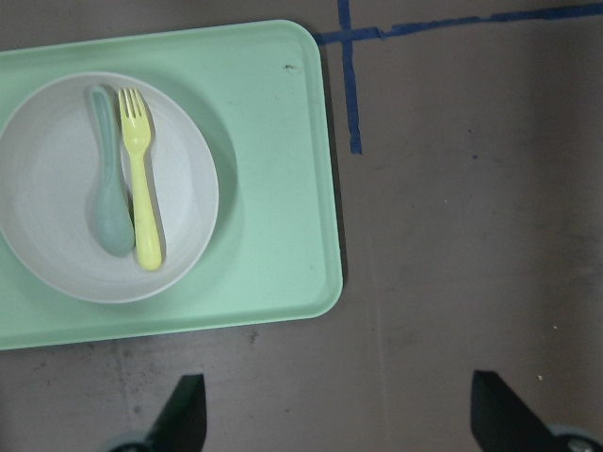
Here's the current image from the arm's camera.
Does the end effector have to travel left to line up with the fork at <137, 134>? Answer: Yes.
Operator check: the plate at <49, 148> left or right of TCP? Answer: Left.
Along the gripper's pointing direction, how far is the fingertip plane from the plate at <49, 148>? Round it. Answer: About 25 cm.
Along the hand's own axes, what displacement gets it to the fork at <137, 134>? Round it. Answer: Left 16 cm; up 11 cm; forward 24 cm.
